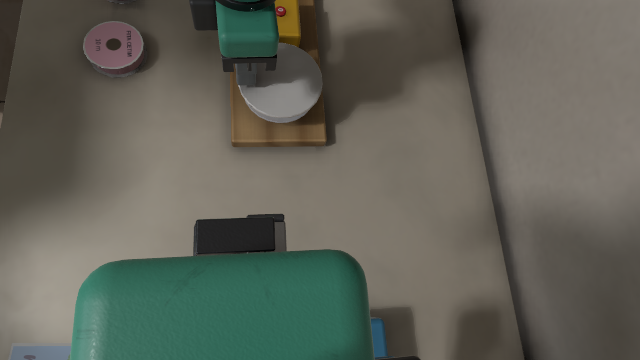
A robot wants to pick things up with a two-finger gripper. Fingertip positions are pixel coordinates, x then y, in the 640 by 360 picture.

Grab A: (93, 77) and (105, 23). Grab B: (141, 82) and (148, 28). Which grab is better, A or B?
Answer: A

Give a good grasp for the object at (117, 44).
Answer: [[81, 64], [151, 40]]

